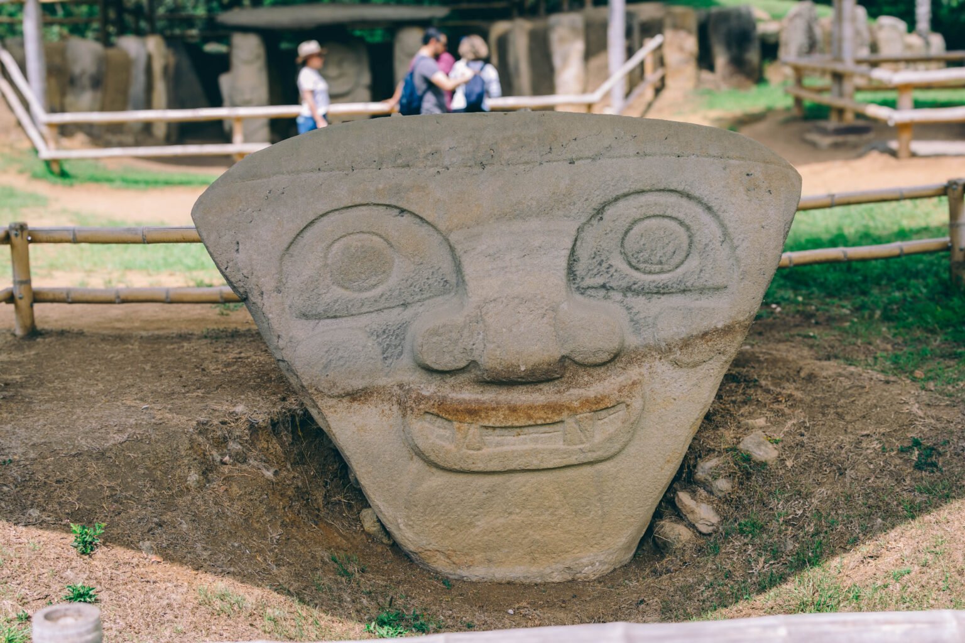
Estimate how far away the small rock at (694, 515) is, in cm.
430.1
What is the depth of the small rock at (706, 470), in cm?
440.6
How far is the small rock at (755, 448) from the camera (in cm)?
441.8
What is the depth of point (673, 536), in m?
4.289
